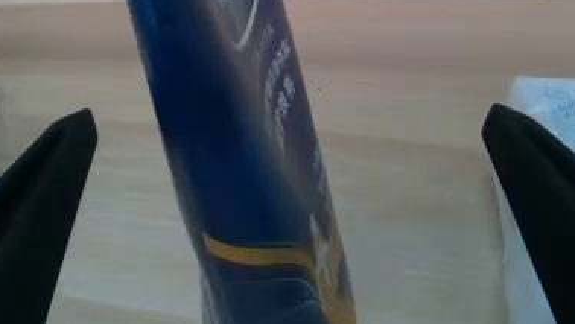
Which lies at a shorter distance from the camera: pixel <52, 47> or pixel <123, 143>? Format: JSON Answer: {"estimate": "pixel <123, 143>"}
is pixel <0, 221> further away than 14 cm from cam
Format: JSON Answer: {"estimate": false}
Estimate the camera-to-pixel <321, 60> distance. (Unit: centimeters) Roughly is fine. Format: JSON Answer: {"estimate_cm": 40}
